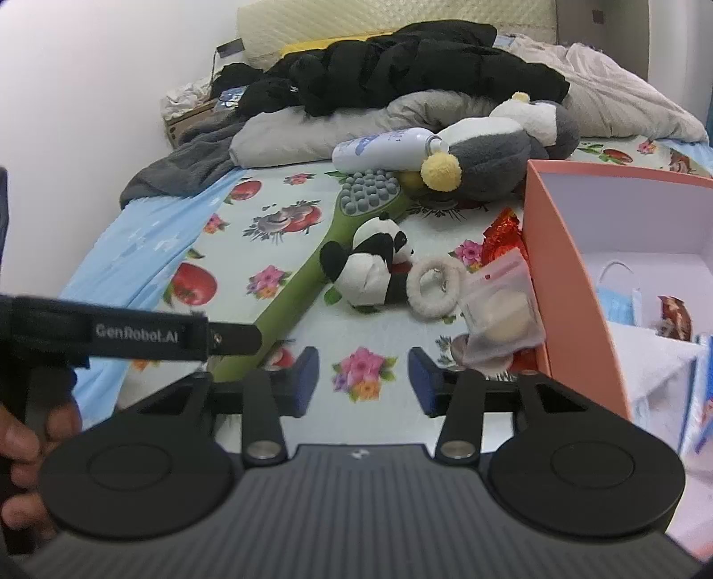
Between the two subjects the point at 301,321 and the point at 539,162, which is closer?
the point at 539,162

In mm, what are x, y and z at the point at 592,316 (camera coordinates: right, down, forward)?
(130, 24, 153)

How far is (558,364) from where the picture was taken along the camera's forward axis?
0.204 metres

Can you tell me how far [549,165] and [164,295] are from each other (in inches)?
17.64

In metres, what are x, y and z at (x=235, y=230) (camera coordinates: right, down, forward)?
(-0.203, -0.071, 0.500)

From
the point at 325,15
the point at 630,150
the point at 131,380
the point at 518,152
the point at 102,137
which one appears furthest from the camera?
the point at 325,15

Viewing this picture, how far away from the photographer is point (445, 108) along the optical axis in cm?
55.3

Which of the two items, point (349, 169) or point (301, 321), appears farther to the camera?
point (349, 169)

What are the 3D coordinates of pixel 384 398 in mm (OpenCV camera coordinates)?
(19, 106, 270)

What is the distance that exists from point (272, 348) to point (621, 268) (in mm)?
409

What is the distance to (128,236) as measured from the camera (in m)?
0.596

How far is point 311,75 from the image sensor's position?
599 mm

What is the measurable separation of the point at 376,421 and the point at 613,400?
18.6 centimetres

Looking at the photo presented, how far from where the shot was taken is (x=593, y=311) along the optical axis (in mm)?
153

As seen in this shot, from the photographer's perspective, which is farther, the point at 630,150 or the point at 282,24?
the point at 282,24

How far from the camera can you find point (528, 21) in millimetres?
1292

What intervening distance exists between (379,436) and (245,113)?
0.955 meters

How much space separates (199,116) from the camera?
1.466 meters

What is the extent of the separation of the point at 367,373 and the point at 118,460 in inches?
10.21

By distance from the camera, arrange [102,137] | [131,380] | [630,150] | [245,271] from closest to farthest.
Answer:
[131,380] < [245,271] < [630,150] < [102,137]

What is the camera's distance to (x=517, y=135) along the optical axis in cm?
38.1

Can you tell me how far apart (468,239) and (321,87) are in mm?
469

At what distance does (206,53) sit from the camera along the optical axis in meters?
1.512
